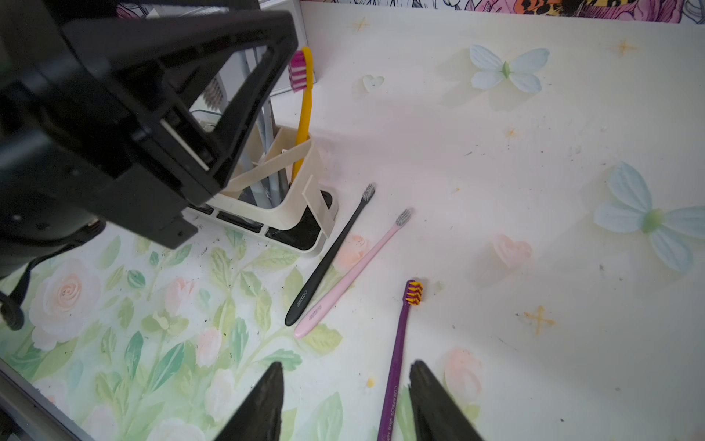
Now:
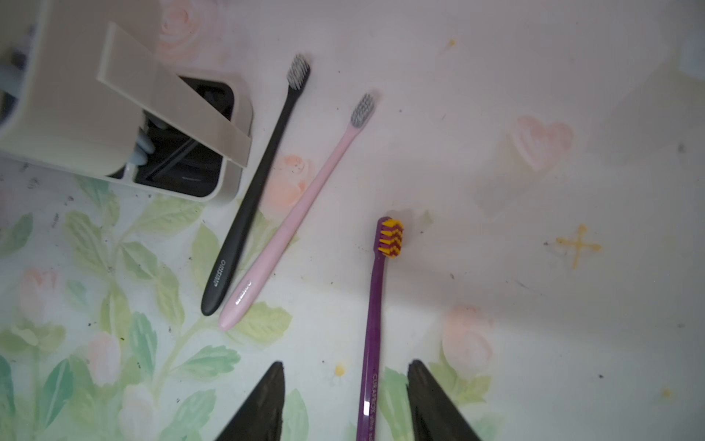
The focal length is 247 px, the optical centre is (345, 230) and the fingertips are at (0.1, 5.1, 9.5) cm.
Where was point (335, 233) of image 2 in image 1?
[378, 286]
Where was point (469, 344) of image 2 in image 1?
[464, 378]
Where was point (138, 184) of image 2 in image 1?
[266, 237]
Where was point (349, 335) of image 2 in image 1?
[380, 357]
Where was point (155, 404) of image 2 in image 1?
[234, 386]
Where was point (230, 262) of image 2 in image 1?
[309, 293]
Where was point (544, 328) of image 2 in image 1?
[518, 375]
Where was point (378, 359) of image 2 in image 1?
[399, 378]
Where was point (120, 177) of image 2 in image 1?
[258, 232]
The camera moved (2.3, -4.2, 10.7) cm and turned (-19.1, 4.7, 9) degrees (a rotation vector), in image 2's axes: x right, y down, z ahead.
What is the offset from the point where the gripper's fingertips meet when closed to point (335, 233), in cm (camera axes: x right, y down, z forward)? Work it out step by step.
Same point in image 1: (378, 286)
Lens distortion: small, but non-square pixels can throw off triangulation
Estimated depth ~ 17.8 cm
Right of the camera = (x - centre x) * depth / focal length = (335 - 345) * 17.8 / 247 = -0.7 cm
Down from the camera = (y - centre y) * depth / focal length = (233 - 230) * 17.8 / 247 = 0.2 cm
Offset = (right, down, depth) - fingertips = (-0.7, 0.2, 17.8) - (0.1, 5.1, 9.5) = (-0.8, -4.9, 8.3) cm
Is that point where the fingertips would close? no
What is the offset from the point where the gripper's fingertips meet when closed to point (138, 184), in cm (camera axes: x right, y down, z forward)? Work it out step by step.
Same point in image 1: (266, 237)
Lens distortion: small
With the camera's turn undone = (266, 237) rotated by (19.1, -4.7, -9) degrees = (235, 167)
Parallax in x = 235 - 138 = 97 px
Pixels from centre = 235 - 345 = -110 px
Depth = (focal length * move right - pixels from centre * move ahead) / parallax = (247 * 2.3 - (-110) * 10.7) / 97 = (568.1 - (-1177)) / 97 = 1745.1 / 97 = 18.0 cm
Right of the camera ~ -15.2 cm
Down from the camera ~ -3.1 cm
Offset = (right, down, depth) - fingertips = (-15.2, -3.1, 18.0) - (0.1, 5.1, 9.5) = (-15.3, -8.2, 8.5) cm
Is that point where the fingertips would close? no
